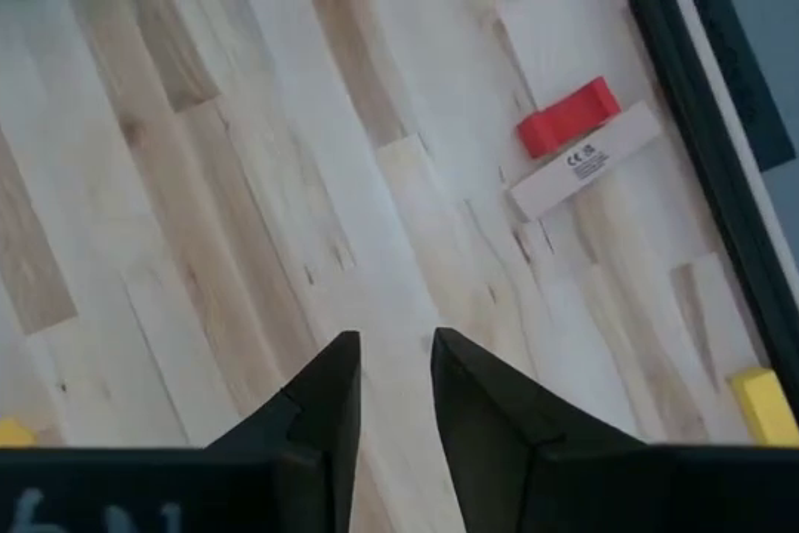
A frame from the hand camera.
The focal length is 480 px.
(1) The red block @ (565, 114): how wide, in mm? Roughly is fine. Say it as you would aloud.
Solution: Thirty-one millimetres.
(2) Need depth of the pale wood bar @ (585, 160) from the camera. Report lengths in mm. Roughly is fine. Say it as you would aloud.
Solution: Three hundred sixty-two millimetres.
